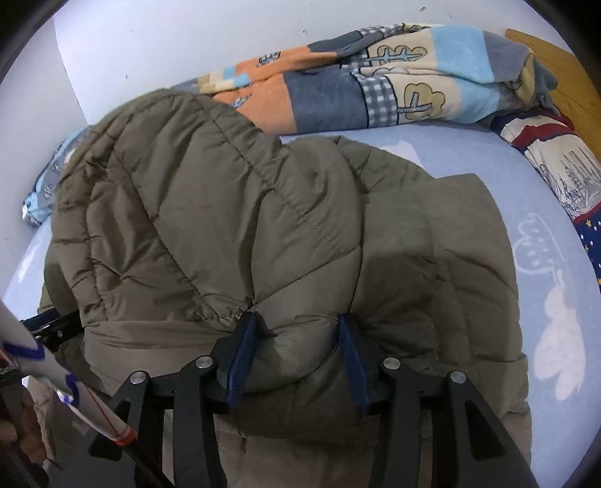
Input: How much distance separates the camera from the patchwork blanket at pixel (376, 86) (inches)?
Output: Somewhere near 10.8in.
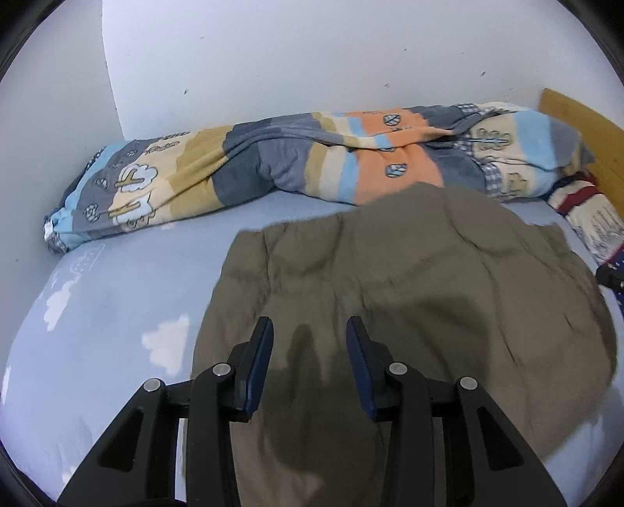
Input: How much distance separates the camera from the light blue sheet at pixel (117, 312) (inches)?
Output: Somewhere near 11.2in.
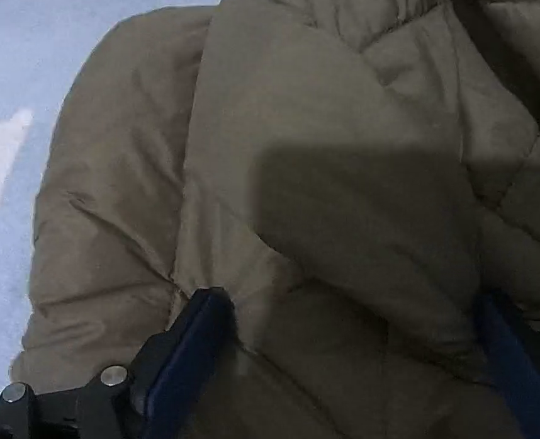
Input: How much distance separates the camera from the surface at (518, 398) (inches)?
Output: Somewhere near 2.6in.
